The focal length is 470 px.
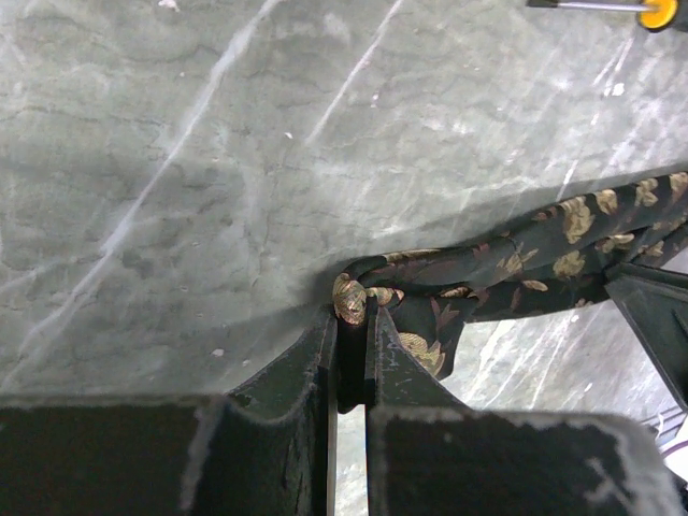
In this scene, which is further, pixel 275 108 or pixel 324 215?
pixel 324 215

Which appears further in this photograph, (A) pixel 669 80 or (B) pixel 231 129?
(A) pixel 669 80

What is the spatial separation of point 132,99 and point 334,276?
0.08 m

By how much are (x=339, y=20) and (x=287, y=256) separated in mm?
67

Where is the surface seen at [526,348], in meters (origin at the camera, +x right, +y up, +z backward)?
(0.107, -0.053, -0.263)

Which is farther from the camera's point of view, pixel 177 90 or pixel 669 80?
pixel 669 80

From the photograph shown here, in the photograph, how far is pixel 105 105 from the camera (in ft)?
0.33

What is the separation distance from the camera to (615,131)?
22.2cm

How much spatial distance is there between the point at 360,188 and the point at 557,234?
4.39 inches

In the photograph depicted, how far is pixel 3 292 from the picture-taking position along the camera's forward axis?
0.11m

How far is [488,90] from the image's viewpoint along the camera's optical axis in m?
0.16

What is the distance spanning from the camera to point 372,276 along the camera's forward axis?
0.513 feet

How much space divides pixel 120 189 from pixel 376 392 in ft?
0.25

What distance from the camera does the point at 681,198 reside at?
0.898 ft

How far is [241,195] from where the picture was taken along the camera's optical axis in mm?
127

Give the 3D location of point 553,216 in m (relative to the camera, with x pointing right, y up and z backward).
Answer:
(0.095, 0.019, -0.205)

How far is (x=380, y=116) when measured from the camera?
14.1cm

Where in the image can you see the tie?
(353, 299)
